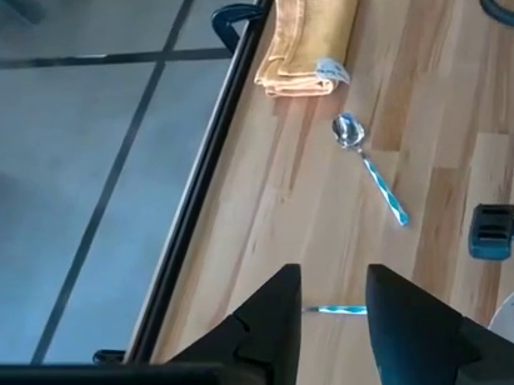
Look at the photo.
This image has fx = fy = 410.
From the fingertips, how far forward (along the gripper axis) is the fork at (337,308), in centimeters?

31.0 cm

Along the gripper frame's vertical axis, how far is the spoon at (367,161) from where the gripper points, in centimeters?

down 5.8 cm

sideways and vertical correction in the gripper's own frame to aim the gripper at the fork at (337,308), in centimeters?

right 2.7 cm, then down 20.8 cm

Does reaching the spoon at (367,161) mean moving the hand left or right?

right

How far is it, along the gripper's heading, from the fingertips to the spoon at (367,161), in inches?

16.4 in

